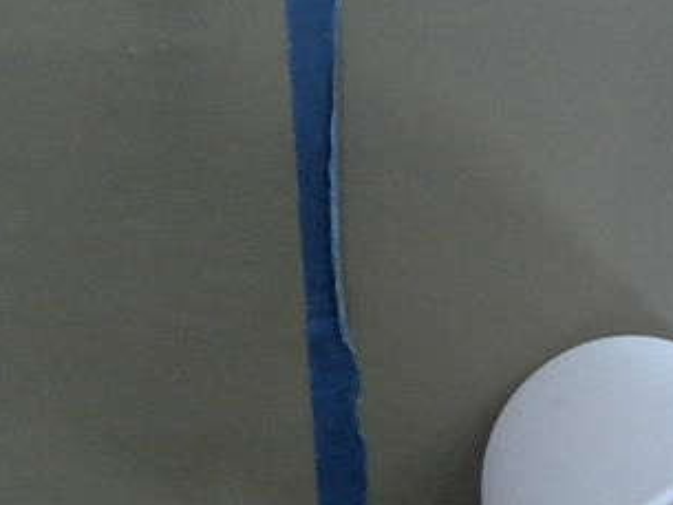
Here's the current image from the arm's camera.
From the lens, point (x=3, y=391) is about 20.3 cm away.
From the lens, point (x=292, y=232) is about 19.9 cm away.
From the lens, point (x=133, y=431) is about 20.5 cm away.
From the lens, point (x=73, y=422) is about 20.5 cm away.
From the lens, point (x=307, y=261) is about 20.0 cm away.
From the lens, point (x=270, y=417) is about 20.6 cm away.
